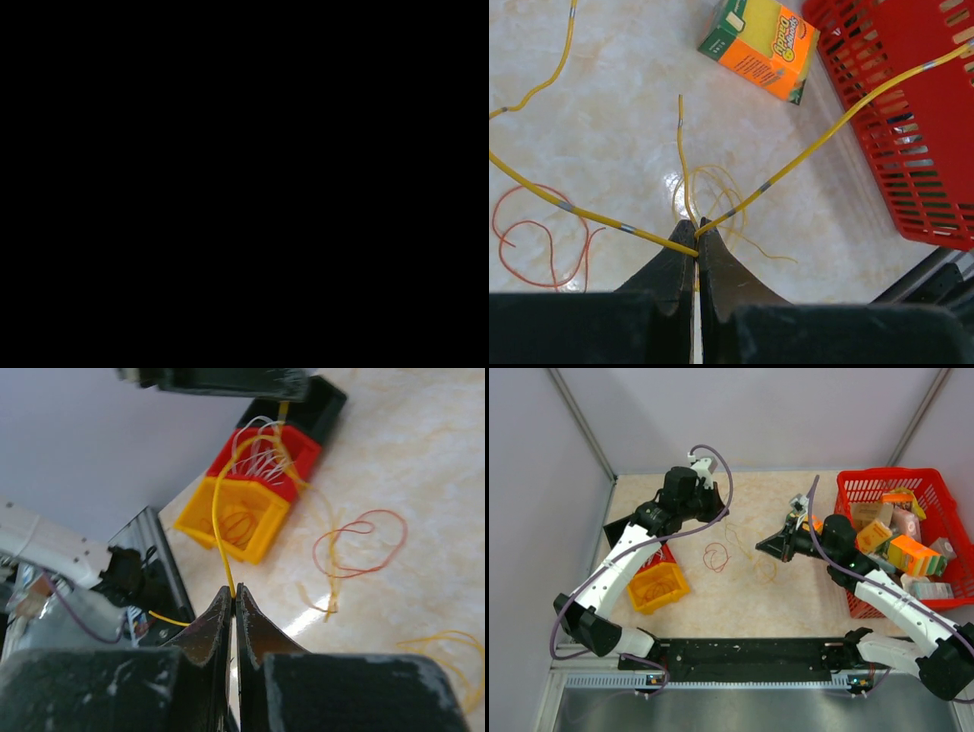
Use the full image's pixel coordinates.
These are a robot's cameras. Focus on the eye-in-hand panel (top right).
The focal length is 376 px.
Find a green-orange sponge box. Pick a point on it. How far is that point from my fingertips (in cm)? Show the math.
Where the fingertips would meet: at (697, 230), depth ≈ 14.9 cm
Green-orange sponge box: at (759, 39), depth ≈ 42.9 cm
Forward = object depth − fingertip depth = 42.9 − 14.9 = 28.0 cm
Right of the fingertips ≈ 7.3 cm
Down from the fingertips ≈ -18.2 cm
Straight-line distance = √(forward² + right² + down²) = √(28.0² + 7.3² + (-18.2)²) = 34.2 cm
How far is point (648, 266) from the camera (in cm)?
9.7
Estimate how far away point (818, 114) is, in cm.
53.3
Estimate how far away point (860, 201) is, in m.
0.547
